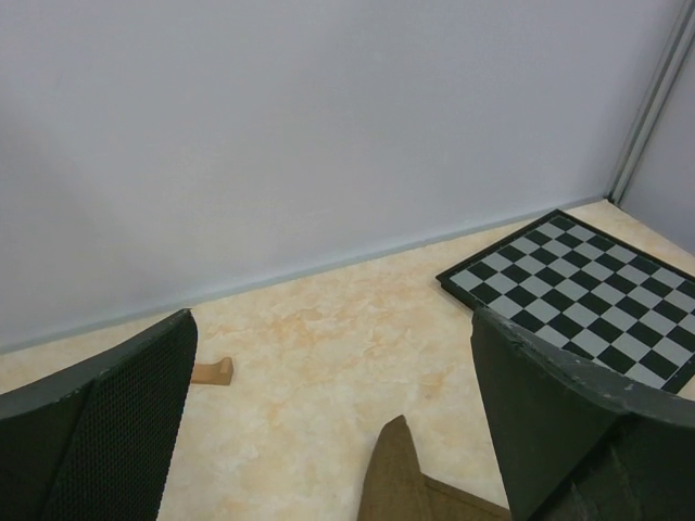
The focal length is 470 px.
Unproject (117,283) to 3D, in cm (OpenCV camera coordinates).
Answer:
(-32.1, 3.3, 64.3)

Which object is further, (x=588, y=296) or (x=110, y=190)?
(x=588, y=296)

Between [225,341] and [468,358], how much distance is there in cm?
32.5

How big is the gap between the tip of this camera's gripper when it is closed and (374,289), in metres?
0.573

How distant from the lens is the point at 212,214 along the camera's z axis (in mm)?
640

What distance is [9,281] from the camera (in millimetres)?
580

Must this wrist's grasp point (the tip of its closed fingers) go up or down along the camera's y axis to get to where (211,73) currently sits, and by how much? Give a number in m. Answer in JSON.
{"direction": "up", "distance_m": 0.235}

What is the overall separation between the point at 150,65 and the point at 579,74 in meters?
0.639

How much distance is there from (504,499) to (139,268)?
53.1 cm

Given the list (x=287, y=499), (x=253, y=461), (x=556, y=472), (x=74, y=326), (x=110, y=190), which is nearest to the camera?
(x=556, y=472)

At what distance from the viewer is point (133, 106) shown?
521 millimetres

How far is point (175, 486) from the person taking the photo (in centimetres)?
47.8

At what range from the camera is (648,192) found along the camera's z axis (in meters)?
0.907

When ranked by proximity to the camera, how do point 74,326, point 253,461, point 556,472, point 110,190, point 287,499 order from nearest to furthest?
point 556,472 → point 287,499 → point 253,461 → point 110,190 → point 74,326

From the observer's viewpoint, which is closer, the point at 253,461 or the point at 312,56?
the point at 253,461

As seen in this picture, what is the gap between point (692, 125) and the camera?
80.3 centimetres

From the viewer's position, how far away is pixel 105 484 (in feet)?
0.289

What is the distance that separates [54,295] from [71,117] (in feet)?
0.825

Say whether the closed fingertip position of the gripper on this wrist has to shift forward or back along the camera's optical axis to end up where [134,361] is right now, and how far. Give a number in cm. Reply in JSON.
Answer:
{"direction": "back", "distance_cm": 4.8}

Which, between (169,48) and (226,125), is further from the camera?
(226,125)

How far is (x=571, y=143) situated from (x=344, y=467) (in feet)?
2.222

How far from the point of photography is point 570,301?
674 millimetres

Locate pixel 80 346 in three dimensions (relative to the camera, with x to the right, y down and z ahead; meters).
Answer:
(-0.368, 0.119, 0.632)

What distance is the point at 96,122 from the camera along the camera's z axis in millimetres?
515

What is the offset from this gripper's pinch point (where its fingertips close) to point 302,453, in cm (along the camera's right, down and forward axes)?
(-4.5, 19.2, 36.2)

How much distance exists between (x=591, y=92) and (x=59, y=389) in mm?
890

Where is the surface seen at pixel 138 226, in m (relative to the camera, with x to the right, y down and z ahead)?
(-0.275, -0.045, 0.607)
